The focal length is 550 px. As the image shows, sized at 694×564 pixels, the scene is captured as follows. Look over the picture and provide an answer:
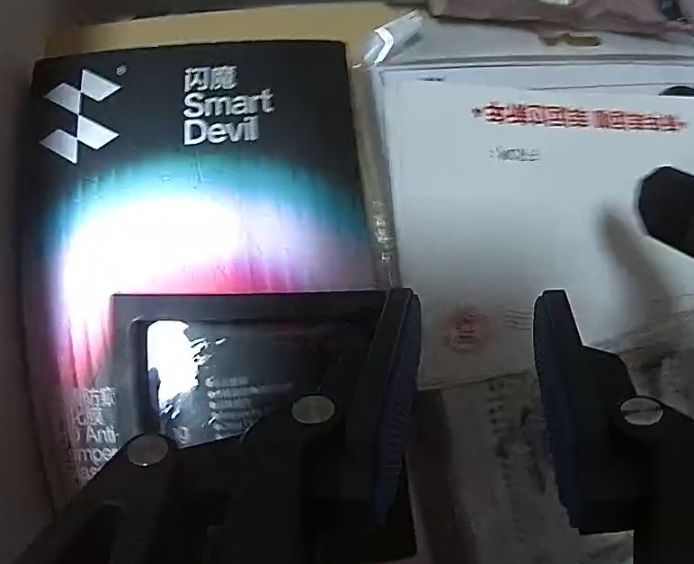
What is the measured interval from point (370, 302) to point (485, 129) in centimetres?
6.4

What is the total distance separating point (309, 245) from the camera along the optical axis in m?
0.15

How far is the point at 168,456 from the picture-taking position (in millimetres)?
77

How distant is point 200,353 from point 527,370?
9.2 cm

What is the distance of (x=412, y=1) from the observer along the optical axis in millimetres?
179

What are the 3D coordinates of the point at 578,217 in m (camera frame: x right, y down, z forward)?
(0.072, -0.019, 0.162)

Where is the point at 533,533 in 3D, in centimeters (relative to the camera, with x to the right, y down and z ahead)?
(5.1, 7.9, 15.0)

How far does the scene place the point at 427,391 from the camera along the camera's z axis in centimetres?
15.3

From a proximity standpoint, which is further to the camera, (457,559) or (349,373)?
(457,559)

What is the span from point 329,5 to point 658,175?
12.9 cm

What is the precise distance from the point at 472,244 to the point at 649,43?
0.12m

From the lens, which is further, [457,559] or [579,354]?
[457,559]

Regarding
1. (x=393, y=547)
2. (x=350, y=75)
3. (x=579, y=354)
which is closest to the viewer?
(x=579, y=354)

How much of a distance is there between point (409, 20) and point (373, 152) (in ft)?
0.17

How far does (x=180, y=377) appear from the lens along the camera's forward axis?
0.14m

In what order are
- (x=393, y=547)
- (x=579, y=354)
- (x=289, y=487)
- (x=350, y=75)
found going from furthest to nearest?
(x=350, y=75) → (x=393, y=547) → (x=579, y=354) → (x=289, y=487)

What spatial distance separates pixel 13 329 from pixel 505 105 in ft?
0.53

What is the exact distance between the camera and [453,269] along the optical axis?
0.512ft

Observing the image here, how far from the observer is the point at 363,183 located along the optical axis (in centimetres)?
15.7

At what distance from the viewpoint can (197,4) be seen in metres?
0.19

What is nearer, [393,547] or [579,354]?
[579,354]

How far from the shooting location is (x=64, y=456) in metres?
0.13

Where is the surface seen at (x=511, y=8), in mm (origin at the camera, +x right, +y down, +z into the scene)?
(56, -96, 171)
